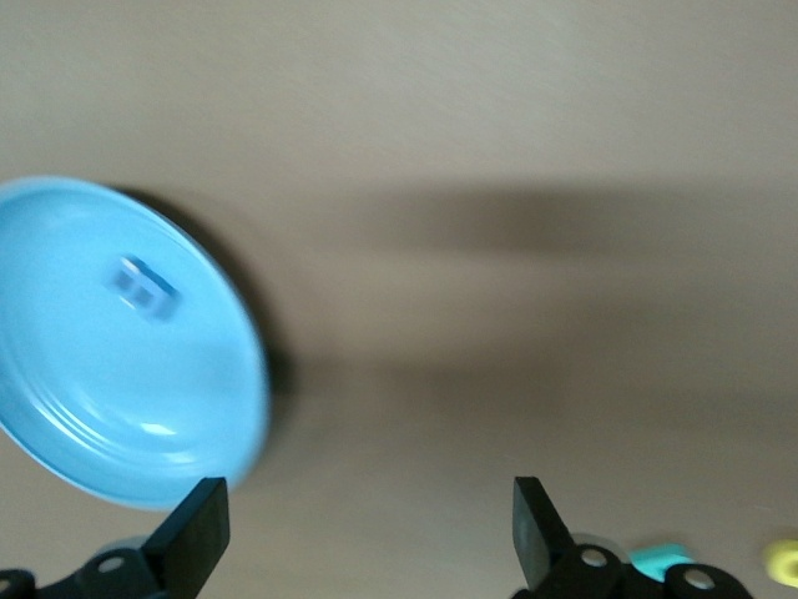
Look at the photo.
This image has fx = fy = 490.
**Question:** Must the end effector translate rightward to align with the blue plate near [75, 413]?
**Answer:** No.

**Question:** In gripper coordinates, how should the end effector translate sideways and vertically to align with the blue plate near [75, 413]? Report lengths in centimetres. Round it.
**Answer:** Left 20 centimetres and down 2 centimetres.

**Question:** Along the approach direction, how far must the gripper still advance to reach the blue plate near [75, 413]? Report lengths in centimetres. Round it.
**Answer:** 14 centimetres.

